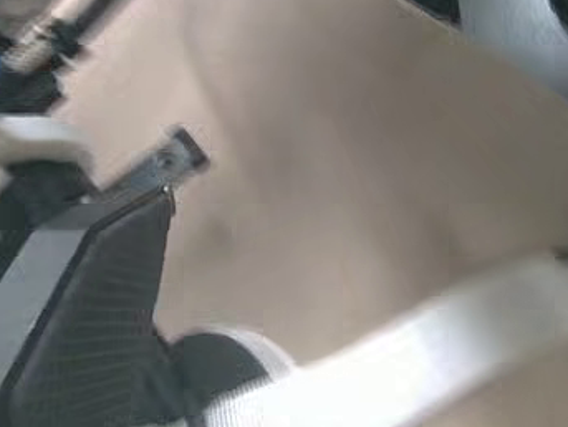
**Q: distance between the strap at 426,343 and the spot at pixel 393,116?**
Straight line: 3.4 inches.

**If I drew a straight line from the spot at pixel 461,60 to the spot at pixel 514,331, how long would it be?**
Around 3.9 inches.

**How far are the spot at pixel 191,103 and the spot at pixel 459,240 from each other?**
It's about 7.0 inches.

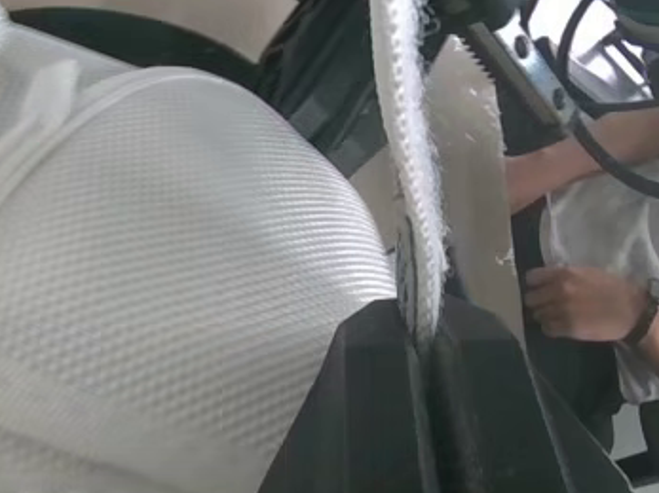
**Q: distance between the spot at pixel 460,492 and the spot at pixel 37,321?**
Straight line: 2.1 inches.

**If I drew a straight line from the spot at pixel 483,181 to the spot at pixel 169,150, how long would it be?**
Around 9.8 inches.

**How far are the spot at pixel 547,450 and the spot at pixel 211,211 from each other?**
It's about 2.4 inches.

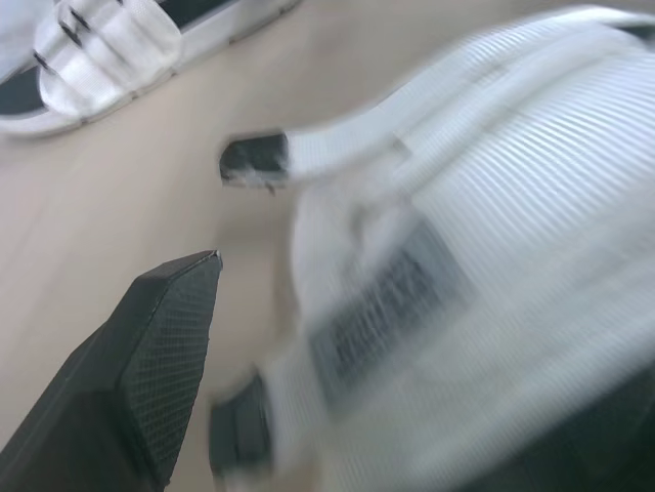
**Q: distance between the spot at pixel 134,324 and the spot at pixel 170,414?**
Straight line: 0.7 inches.

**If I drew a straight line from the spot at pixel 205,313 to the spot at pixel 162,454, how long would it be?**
Around 1.2 inches.

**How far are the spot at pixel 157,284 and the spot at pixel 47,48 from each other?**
It's about 11.5 inches.

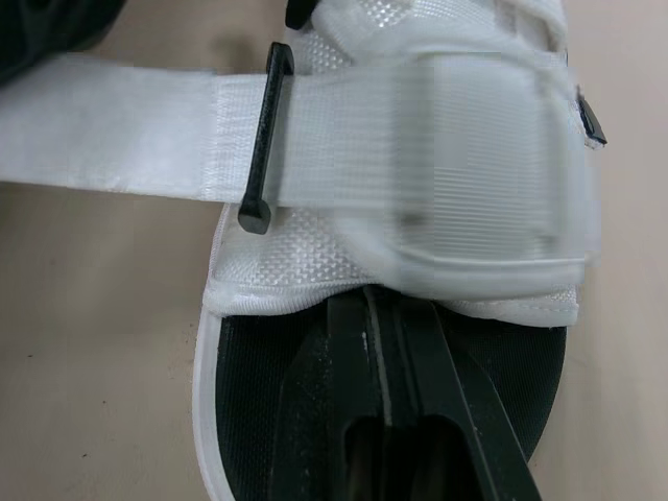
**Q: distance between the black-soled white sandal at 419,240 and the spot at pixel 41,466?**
Straight line: 3.5 inches.

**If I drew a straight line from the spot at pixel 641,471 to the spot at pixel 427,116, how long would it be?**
Around 5.7 inches.

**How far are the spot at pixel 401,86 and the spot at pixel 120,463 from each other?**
It's about 3.8 inches.

